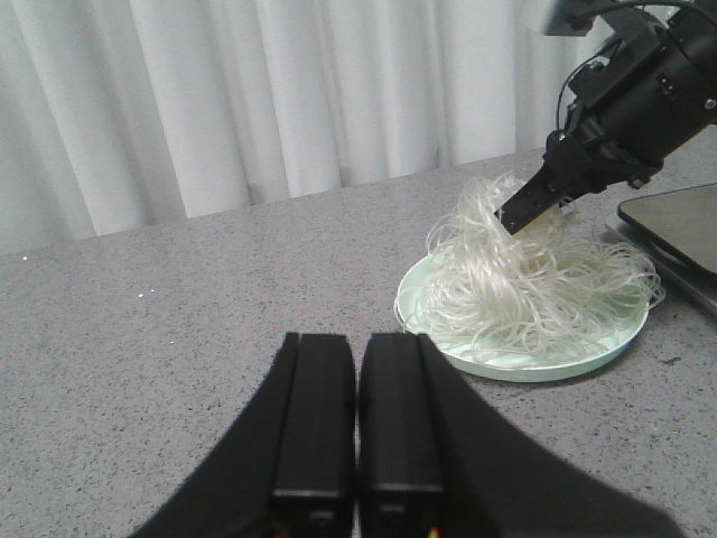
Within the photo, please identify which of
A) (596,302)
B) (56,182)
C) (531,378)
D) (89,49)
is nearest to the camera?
(531,378)

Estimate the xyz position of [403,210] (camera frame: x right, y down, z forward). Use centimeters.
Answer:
(5.2, -4.0, 64.2)

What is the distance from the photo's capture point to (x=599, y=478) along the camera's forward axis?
297 millimetres

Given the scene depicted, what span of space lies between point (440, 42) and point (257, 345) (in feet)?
1.578

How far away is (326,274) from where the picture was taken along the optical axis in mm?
534

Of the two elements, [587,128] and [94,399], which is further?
[94,399]

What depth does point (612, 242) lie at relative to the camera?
506mm

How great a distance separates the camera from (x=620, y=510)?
0.063m

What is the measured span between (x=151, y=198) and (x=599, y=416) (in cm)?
60.4

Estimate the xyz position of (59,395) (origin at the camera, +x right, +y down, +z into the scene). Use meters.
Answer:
(-0.230, 0.116, 0.426)

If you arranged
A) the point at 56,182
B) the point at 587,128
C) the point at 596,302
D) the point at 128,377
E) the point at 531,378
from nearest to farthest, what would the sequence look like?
1. the point at 587,128
2. the point at 531,378
3. the point at 596,302
4. the point at 128,377
5. the point at 56,182

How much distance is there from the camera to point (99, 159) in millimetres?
670

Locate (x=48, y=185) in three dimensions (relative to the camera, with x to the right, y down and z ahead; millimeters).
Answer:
(-402, -76, 717)

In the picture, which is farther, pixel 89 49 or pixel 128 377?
pixel 89 49

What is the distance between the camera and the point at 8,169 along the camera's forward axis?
68.7 centimetres

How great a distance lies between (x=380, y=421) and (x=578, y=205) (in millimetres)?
554

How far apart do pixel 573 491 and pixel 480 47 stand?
0.702 meters

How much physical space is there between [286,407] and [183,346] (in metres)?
0.400

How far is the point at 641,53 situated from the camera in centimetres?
29.7

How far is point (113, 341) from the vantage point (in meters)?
0.483

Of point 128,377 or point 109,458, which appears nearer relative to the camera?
point 109,458

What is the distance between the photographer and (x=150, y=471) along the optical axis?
345 mm

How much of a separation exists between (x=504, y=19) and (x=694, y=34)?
0.433 m
